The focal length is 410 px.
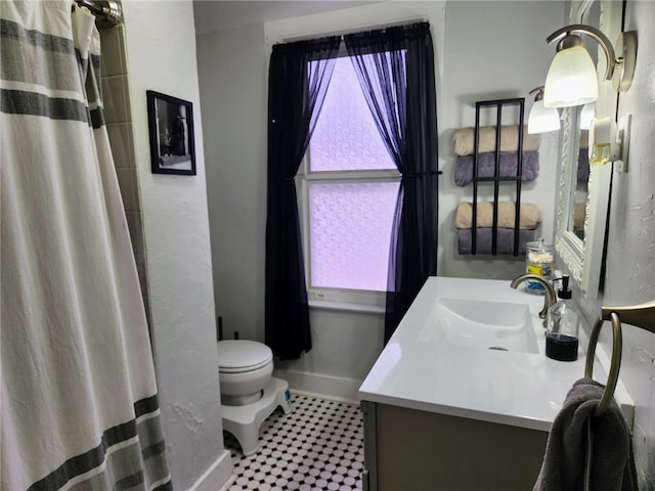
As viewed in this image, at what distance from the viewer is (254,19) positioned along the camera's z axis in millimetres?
2396

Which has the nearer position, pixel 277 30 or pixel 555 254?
pixel 555 254

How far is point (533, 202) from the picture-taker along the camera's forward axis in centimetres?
204

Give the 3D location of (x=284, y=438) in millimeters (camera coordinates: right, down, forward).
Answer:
(-238, 1055, 2246)

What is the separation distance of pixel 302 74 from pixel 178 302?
4.91 ft

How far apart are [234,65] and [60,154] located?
5.81 feet

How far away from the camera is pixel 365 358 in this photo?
99.7 inches

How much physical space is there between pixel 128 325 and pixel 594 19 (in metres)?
1.64

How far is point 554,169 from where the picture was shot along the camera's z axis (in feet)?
6.51

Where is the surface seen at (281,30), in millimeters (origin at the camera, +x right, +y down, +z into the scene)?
(-265, -1255, 2393)

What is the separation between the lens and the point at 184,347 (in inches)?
63.4

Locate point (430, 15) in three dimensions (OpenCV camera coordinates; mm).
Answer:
(529, -1182, 2113)

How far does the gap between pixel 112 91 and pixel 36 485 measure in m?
1.13

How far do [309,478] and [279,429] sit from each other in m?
0.44

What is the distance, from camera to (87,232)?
3.44ft

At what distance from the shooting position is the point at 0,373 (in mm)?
862

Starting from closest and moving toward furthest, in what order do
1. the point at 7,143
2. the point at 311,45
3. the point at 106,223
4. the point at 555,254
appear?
1. the point at 7,143
2. the point at 106,223
3. the point at 555,254
4. the point at 311,45

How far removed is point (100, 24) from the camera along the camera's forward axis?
4.24 feet

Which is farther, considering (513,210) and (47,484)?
(513,210)

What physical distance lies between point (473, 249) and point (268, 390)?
141cm

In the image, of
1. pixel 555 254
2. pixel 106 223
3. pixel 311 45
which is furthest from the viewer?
pixel 311 45

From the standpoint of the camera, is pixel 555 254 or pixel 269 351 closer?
pixel 555 254

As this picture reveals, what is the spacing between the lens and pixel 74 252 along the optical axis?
104 centimetres
